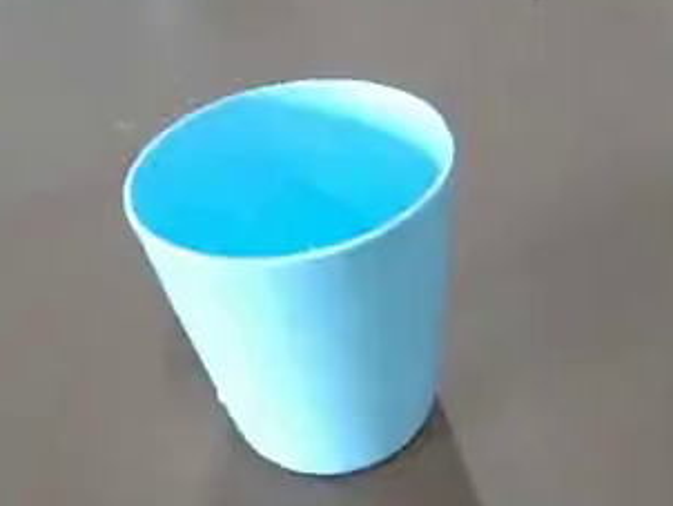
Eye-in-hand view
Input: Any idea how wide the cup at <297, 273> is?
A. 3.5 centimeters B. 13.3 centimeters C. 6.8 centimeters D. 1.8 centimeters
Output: C
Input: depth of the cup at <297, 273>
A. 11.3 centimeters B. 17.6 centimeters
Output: B
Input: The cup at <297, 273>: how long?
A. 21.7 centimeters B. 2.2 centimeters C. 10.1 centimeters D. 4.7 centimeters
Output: C
